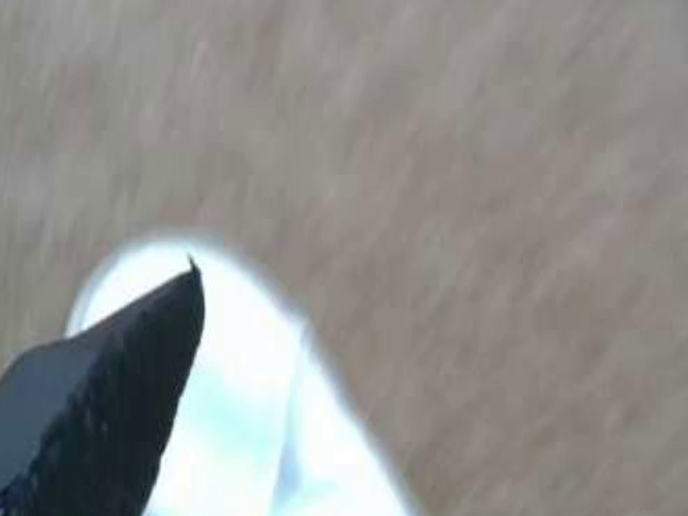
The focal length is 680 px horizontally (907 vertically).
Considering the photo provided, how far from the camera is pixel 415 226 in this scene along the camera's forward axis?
1.335ft

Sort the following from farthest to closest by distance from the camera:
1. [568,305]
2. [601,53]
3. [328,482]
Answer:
1. [601,53]
2. [568,305]
3. [328,482]

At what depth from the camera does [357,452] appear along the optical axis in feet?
1.06

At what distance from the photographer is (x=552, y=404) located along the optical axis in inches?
13.85

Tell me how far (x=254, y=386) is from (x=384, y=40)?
23.3cm

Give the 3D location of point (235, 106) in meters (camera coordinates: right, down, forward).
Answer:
(-0.070, -0.075, 0.454)

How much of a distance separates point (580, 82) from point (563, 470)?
0.730ft

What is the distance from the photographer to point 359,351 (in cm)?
37.0

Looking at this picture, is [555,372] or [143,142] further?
[143,142]

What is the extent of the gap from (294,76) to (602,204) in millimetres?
215

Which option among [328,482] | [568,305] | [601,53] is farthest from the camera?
[601,53]

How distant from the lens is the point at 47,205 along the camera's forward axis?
1.381ft

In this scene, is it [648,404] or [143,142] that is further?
[143,142]

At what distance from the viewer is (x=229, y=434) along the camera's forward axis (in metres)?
0.33

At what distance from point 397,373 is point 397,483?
0.157 feet

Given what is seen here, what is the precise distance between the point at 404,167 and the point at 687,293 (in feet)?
0.60

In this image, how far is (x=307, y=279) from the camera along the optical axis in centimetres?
39.3

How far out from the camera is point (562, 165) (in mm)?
425

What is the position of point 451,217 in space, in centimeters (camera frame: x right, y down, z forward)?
(6.7, -1.9, 40.9)

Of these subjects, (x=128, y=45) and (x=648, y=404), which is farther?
(x=128, y=45)

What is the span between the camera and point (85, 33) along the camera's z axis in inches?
19.15

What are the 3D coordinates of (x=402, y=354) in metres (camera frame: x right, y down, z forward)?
(0.033, 0.040, 0.369)

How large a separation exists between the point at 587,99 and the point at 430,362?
19.5cm
